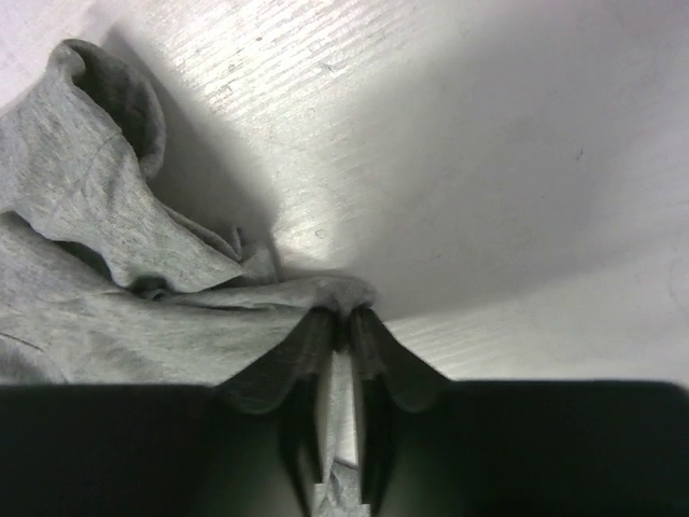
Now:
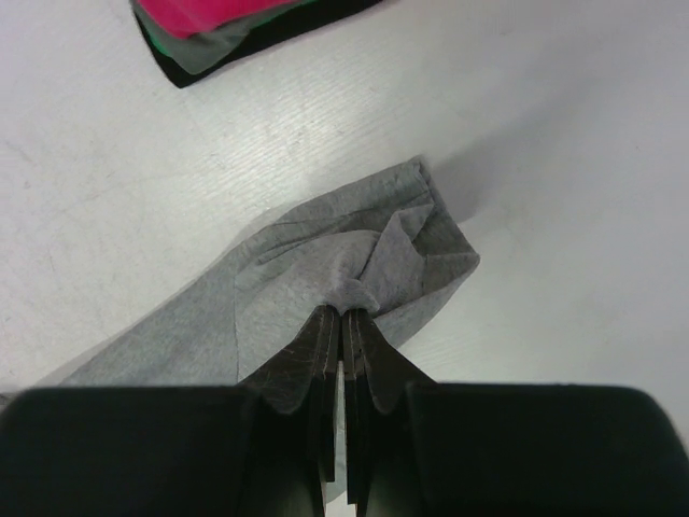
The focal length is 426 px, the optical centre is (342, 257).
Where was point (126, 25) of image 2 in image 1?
out of view
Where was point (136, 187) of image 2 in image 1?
out of view
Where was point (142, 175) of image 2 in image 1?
out of view
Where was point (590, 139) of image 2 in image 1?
out of view
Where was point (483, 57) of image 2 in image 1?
out of view
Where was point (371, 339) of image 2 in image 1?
on the gripper
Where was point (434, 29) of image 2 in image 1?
out of view
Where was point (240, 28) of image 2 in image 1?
out of view
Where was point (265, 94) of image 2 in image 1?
out of view
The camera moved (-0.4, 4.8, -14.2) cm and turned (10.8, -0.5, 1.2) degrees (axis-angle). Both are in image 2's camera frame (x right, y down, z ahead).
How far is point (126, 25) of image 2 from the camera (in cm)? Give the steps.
Same point in image 1: out of view, so can't triangulate
Estimated depth ≈ 25.4 cm
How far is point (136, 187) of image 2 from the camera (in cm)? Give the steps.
Same point in image 1: out of view, so can't triangulate
Estimated depth ≈ 29.3 cm
